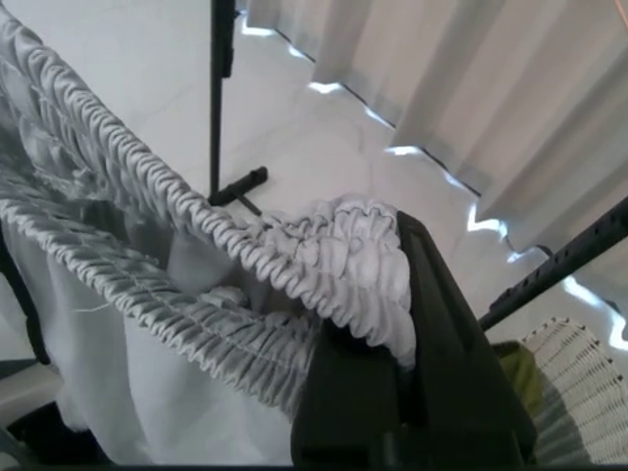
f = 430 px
Query: Need to know if the spot at column 542, row 22 is further from the camera than the spot at column 495, row 270. True or false?
Result: False
Query: How far does the camera sit from the spot at column 381, row 32? [feet]
Result: 4.7 feet
Query: the spot at column 561, row 300 further than 3 feet from cam
True or false?
Result: True
Query: Need depth of the spot at column 408, row 92 from the camera. [feet]
Result: 4.8 feet
